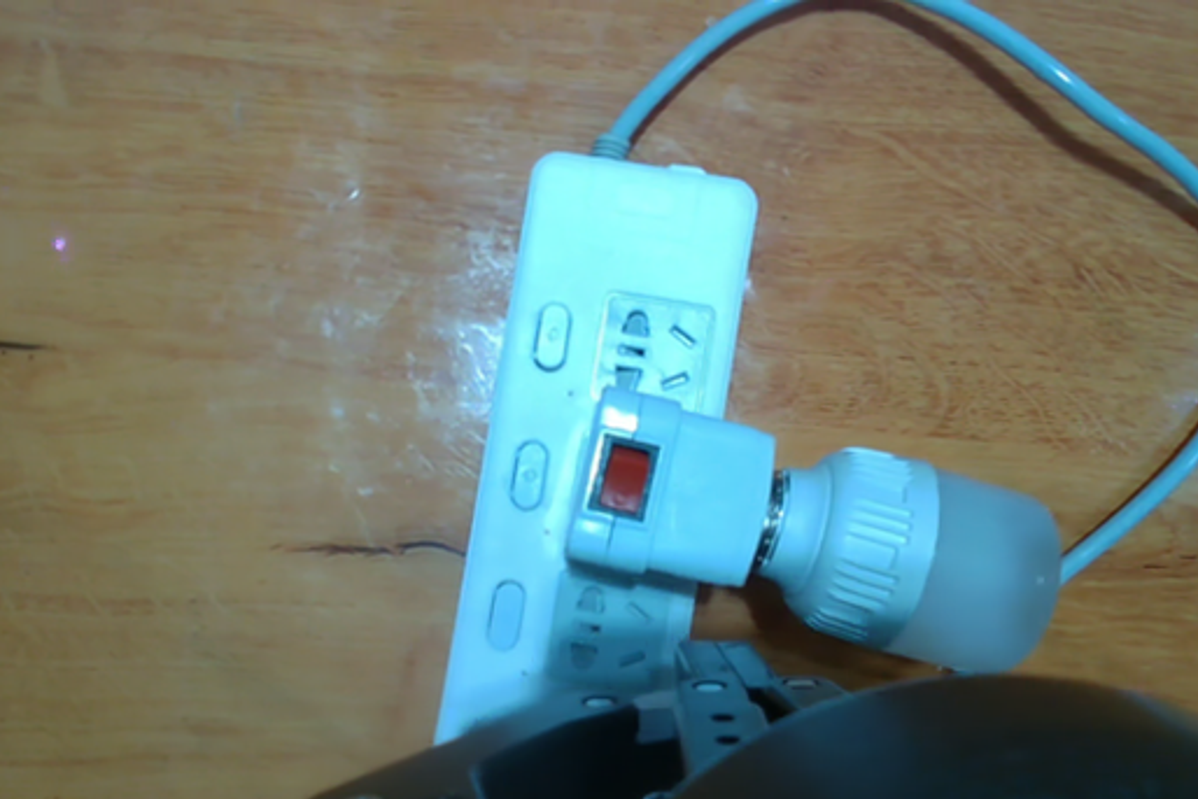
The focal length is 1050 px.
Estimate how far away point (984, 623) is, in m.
0.253
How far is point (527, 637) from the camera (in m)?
0.311
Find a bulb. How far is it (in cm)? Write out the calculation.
Pixel: (912, 550)
Opposite edges: (769, 523), (1056, 594)
Apparent size = sqrt((1056 - 769)^2 + (594 - 523)^2) = 296 px
Actual size ≈ 7.1 cm
Distance = focal length * actual size / apparent size = 1050 * 7.1 / 296 = 25.2 cm
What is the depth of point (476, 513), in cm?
31.6
